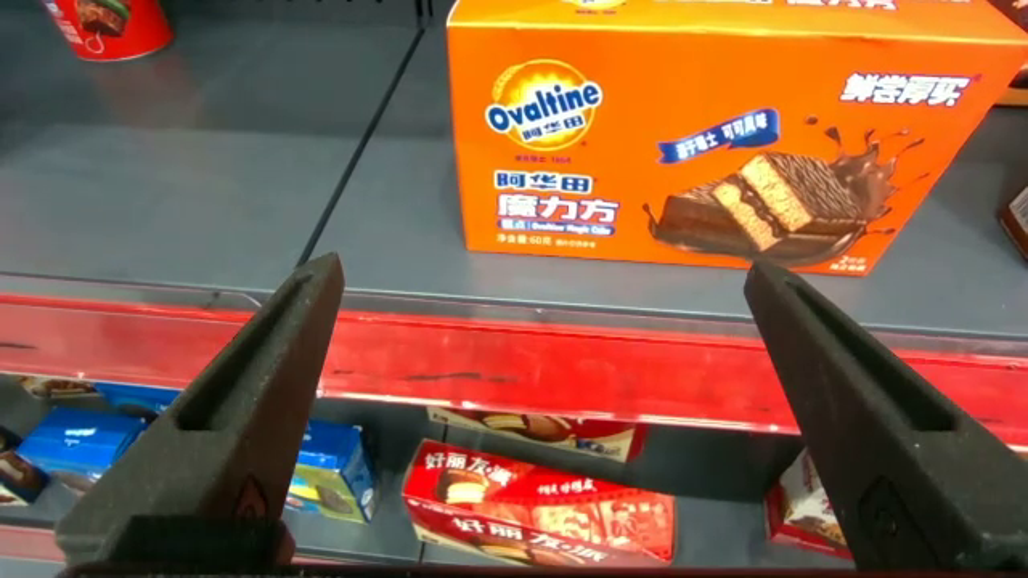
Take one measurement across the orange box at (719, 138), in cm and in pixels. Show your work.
Actual size ≈ 17.5 cm
Edge pixels: (453, 138), (967, 138)
Apparent size = 967 - 453 = 514 px
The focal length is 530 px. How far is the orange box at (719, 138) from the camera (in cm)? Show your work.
Distance from the camera = focal length * actual size / apparent size = 530 * 17.5 / 514 = 18.0 cm
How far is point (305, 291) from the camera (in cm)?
10.4
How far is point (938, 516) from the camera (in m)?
0.07
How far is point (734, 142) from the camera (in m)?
0.18
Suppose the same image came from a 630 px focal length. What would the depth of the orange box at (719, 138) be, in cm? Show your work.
Distance from the camera = focal length * actual size / apparent size = 630 * 17.5 / 514 = 21.4 cm
